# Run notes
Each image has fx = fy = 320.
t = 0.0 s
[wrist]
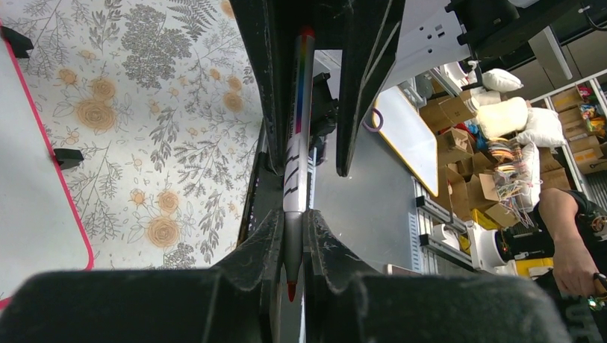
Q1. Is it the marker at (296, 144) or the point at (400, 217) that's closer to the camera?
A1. marker at (296, 144)

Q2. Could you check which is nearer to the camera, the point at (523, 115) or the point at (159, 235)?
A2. point at (159, 235)

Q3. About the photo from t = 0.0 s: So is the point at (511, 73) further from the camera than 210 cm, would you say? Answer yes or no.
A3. Yes

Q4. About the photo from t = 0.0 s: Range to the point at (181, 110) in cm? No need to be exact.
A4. 49

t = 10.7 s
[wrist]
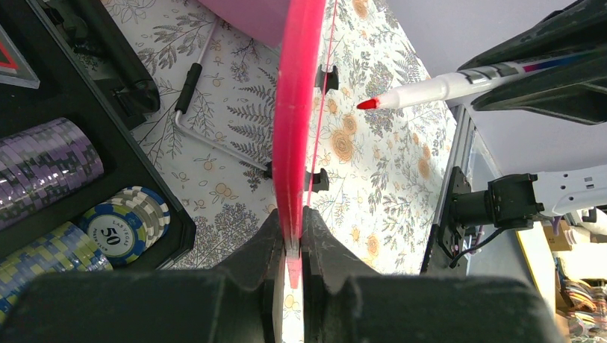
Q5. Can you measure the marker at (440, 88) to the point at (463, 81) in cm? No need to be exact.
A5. 1

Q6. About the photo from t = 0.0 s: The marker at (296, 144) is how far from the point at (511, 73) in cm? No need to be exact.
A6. 438

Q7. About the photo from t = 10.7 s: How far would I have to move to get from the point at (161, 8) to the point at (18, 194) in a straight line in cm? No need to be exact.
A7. 22

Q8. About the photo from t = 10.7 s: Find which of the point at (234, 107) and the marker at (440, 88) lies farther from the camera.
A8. point at (234, 107)

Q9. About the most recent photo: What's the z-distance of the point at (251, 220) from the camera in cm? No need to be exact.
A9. 31

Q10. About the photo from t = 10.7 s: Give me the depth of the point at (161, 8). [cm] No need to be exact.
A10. 30

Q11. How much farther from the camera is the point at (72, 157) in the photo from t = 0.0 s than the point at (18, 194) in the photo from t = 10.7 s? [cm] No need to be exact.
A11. 19

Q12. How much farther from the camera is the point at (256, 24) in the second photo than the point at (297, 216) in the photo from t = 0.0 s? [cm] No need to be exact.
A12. 22

